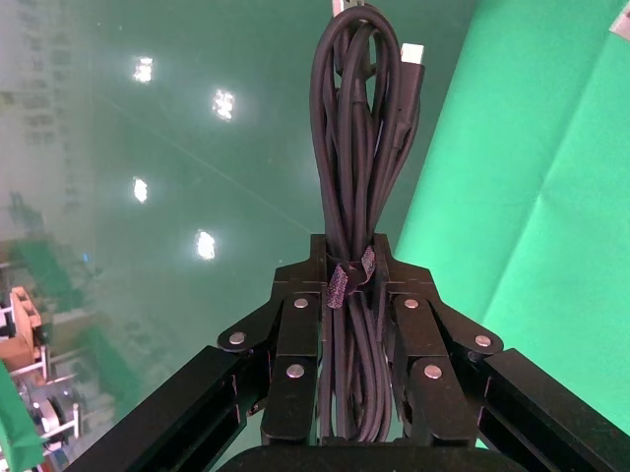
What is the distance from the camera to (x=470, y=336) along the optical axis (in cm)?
10.8

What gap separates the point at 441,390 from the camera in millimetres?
88

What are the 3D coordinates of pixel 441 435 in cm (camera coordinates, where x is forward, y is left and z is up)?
(7.8, -2.3, -3.7)

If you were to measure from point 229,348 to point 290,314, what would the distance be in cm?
1.9

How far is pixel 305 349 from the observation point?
10.0 centimetres

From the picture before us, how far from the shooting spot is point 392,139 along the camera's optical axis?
141 millimetres

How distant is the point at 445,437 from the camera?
0.256 feet

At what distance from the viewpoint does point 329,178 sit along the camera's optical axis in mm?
147

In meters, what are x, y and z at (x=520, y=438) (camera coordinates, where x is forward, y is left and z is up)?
(0.093, -0.045, -0.044)

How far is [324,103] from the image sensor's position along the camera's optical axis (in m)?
0.140

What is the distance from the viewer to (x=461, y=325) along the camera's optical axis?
112 millimetres

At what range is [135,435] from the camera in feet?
0.264

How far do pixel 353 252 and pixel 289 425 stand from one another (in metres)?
0.080

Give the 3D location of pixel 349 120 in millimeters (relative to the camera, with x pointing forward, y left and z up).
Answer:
(136, -11, 37)
